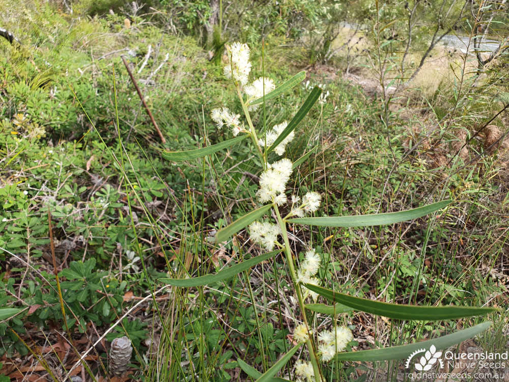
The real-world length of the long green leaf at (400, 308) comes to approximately 11.5 cm.
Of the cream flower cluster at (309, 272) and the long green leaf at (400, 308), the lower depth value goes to the long green leaf.
